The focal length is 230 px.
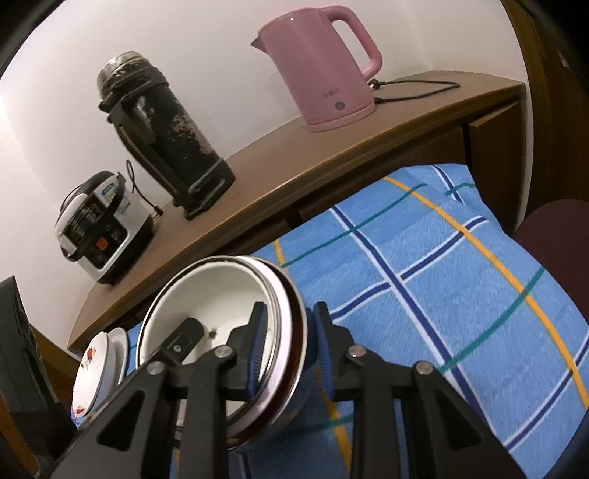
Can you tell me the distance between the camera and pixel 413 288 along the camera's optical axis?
0.15m

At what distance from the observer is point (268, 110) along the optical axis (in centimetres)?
53.7

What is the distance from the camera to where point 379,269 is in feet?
0.57

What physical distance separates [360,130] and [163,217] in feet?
1.61

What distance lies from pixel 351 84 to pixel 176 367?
41.6 centimetres

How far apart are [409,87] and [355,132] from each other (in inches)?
11.52

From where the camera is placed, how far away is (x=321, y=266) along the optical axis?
8.26 inches

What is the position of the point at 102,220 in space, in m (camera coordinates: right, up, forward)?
(-0.351, 0.059, 0.318)

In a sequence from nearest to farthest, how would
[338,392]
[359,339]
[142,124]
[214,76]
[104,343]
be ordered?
[338,392]
[359,339]
[142,124]
[104,343]
[214,76]

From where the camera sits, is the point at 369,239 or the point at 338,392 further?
the point at 369,239

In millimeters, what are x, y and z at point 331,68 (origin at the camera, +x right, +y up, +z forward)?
(71, 297, 271)

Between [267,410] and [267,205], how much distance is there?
0.24 metres

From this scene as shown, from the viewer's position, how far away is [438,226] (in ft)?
0.55

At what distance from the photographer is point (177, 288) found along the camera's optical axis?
152mm

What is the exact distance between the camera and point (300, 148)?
33.9 centimetres

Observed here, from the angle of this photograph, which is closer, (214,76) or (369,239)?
(369,239)

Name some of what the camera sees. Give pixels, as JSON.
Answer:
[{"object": "dark rounded seat", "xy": [555, 236]}]

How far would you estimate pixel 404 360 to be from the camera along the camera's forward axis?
11.9 cm
